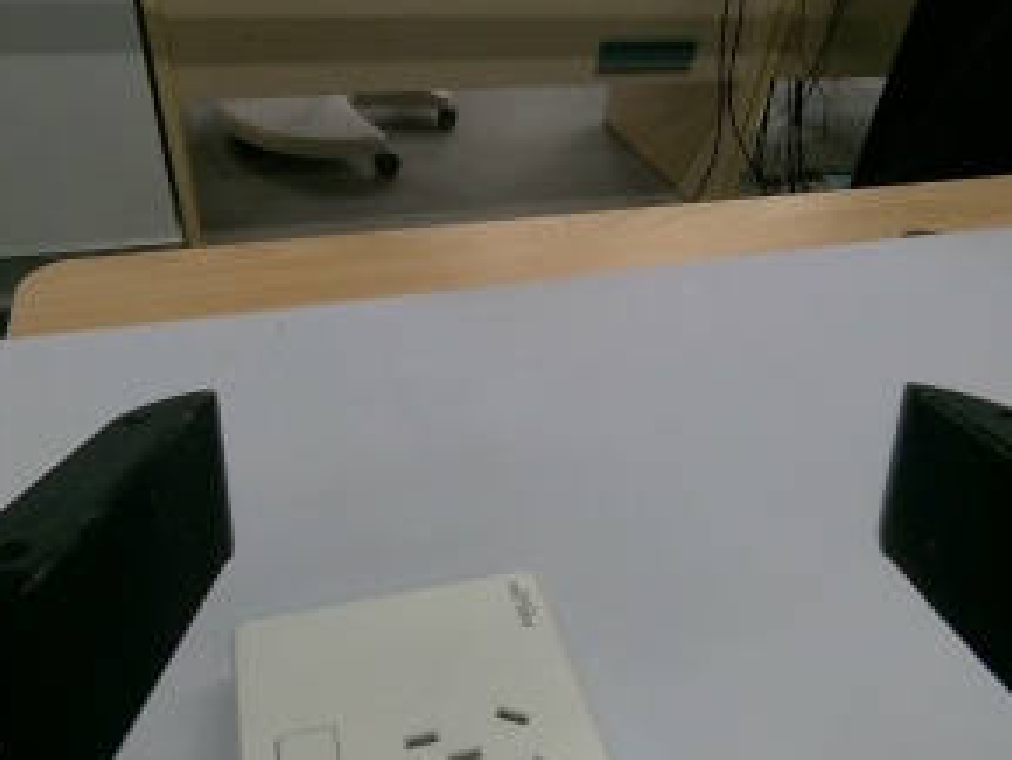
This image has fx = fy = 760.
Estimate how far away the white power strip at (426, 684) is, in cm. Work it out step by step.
Physical size ≈ 8.7 cm
Edge pixels: (236, 684), (579, 684)
Size in pixels = 579 - 236 = 343 px
Depth = focal length × physical size / size in pixels = 760 × 8.7 / 343 = 19.3 cm
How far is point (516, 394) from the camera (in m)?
0.319
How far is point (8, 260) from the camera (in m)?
1.369
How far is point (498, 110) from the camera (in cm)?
218.8
